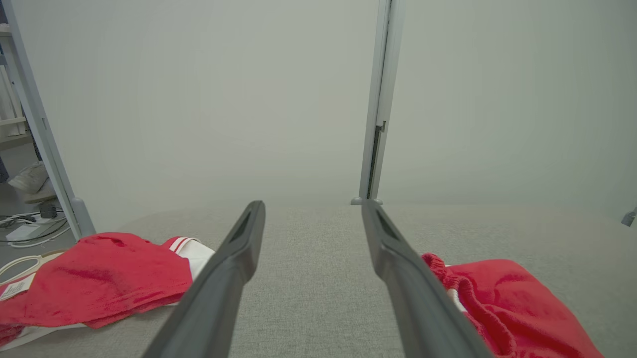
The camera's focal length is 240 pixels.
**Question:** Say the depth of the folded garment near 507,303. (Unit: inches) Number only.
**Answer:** 9.4

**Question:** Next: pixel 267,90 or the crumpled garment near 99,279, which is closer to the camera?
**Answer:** crumpled garment near 99,279

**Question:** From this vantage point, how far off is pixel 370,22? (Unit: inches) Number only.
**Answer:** 25.3

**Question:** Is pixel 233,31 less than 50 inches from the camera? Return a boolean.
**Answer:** true

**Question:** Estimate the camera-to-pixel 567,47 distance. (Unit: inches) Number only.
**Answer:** 25.9

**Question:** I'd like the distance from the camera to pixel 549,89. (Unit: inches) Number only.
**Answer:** 27.8

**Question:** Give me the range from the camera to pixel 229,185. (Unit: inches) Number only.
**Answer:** 32.3

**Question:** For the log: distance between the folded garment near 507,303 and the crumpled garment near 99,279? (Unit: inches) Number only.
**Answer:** 17.0

